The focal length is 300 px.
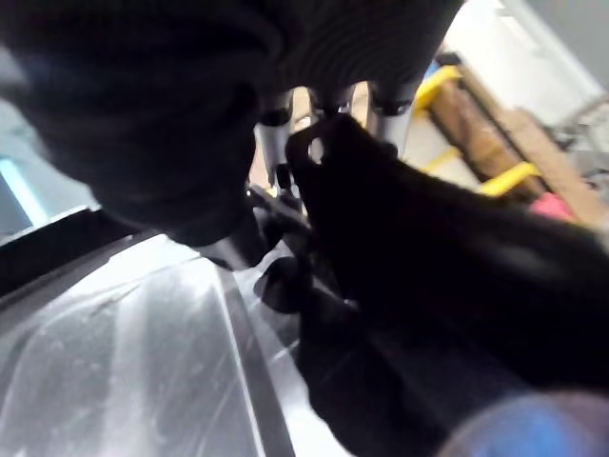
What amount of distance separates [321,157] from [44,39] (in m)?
0.10

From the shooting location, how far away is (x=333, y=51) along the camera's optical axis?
0.09 meters

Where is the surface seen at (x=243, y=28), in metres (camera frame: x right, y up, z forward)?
(-0.013, 0.056, 0.079)

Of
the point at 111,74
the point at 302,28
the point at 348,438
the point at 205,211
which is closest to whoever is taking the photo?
the point at 111,74

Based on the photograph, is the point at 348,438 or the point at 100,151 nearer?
the point at 100,151

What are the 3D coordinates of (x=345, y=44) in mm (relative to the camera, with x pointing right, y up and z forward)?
(16, 57, 86)

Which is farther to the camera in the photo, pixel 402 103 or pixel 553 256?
pixel 402 103

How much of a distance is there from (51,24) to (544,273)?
0.14 meters

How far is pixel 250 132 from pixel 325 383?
112 millimetres

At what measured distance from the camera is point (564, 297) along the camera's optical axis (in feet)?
0.31

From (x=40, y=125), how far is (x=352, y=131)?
107 millimetres

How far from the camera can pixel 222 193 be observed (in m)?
0.10

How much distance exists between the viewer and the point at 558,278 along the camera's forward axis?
9.5cm

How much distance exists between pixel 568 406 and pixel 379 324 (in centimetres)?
8.2

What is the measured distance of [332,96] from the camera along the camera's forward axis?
13.9 cm

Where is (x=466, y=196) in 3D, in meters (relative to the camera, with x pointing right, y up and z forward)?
(0.062, 0.017, 0.107)

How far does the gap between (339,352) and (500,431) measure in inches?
2.97

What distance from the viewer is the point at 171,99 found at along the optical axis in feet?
0.27

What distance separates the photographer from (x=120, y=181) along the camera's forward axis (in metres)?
0.08

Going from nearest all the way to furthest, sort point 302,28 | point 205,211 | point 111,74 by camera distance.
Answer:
point 111,74 → point 302,28 → point 205,211

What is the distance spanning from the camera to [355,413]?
133mm

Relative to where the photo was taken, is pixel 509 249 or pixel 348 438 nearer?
pixel 509 249

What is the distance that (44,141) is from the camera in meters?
0.08
